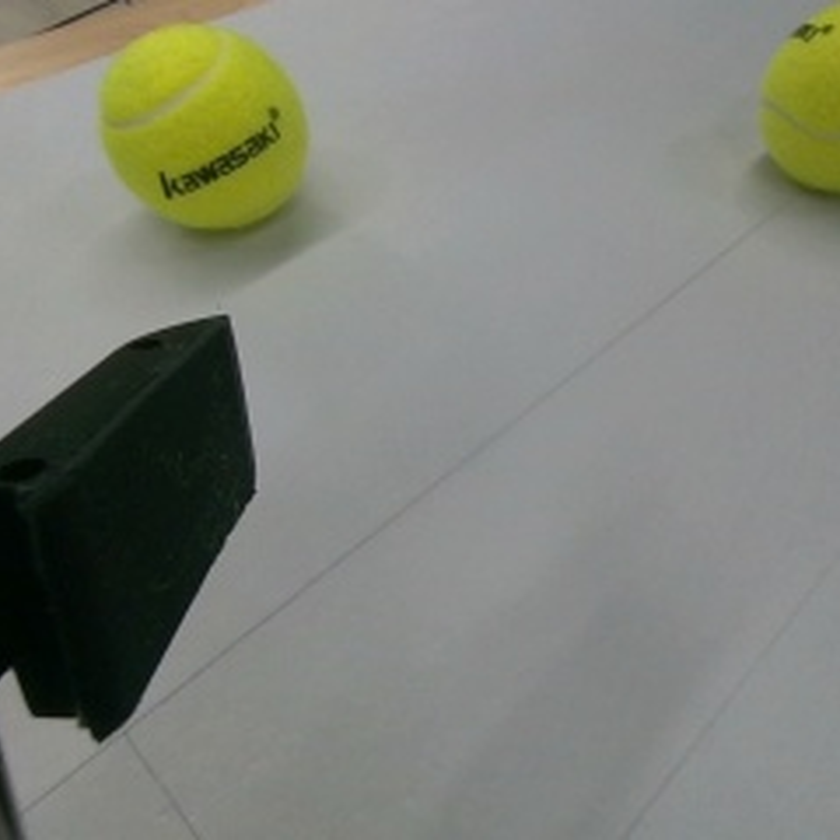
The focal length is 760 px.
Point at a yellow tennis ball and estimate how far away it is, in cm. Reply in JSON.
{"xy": [204, 134], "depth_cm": 23.4}
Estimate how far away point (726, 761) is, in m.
0.164
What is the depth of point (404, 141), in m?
0.321
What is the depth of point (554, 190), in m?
0.302
